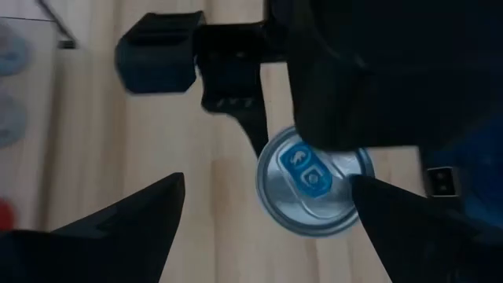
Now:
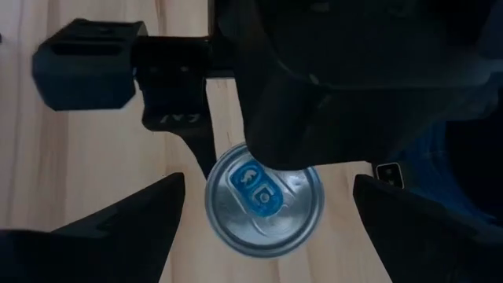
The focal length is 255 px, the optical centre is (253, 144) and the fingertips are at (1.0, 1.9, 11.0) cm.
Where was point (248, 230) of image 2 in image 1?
[297, 210]
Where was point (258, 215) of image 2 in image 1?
[306, 195]
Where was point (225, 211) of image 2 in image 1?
[275, 190]
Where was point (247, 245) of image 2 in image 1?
[295, 224]
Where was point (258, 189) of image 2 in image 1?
[307, 169]
